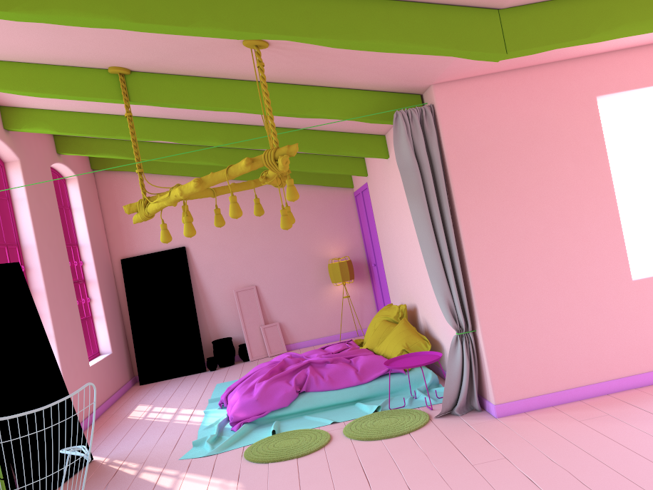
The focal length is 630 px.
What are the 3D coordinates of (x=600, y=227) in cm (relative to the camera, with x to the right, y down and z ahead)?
(239, -15, 558)

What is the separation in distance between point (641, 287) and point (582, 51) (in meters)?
2.11

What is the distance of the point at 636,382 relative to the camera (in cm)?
558

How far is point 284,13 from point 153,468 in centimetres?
433

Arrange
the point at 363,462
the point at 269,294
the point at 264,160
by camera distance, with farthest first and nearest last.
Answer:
the point at 269,294
the point at 363,462
the point at 264,160

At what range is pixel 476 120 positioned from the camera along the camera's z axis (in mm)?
5511

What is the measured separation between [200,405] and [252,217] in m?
4.06

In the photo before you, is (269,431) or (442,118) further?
(269,431)

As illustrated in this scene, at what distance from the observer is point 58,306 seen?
26.5ft

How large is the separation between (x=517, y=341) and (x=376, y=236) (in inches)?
180

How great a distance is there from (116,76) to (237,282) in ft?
20.1

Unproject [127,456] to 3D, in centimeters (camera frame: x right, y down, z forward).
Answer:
(-207, 219, 651)

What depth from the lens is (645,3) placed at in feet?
12.7

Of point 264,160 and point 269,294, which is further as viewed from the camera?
point 269,294

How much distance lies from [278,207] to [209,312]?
88.6 inches

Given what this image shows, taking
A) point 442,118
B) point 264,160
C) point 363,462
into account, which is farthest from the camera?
point 442,118

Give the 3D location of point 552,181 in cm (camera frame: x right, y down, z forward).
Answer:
(197, -55, 556)

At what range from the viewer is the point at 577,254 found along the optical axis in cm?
557

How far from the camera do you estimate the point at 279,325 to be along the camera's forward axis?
11354 mm

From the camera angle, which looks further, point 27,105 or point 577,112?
point 27,105

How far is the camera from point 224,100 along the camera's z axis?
567cm

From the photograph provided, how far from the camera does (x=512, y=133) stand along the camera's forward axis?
5536 mm

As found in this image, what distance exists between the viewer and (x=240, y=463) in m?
5.56
